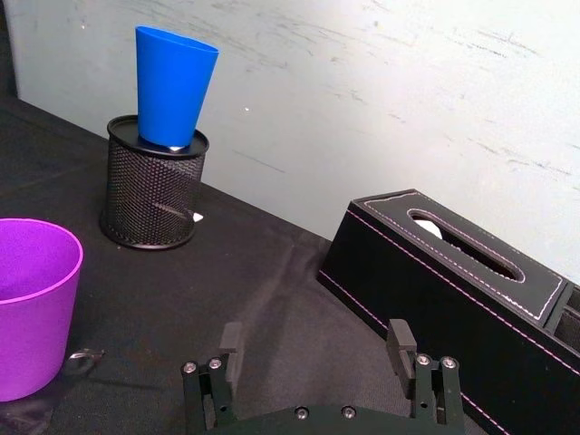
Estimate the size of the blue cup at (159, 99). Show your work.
Real size ≈ 9.3 cm
Edge pixels: (147, 139), (179, 35)
Apparent size = √((179 - 147)² + (139 - 35)²) = 109 px
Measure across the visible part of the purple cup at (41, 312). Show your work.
Real size ≈ 9.0 cm
Edge pixels: (41, 221), (41, 387)
Apparent size = 387 - 221 = 166 px
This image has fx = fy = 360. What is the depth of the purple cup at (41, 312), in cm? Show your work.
Distance from the camera = focal length × real size / apparent size = 360 × 9.0 / 166 = 19.5 cm
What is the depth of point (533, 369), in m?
0.243
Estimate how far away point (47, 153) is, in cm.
41.5
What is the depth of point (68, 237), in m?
0.194
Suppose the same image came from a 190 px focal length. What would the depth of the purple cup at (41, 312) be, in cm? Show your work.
Distance from the camera = focal length × real size / apparent size = 190 × 9.0 / 166 = 10.3 cm
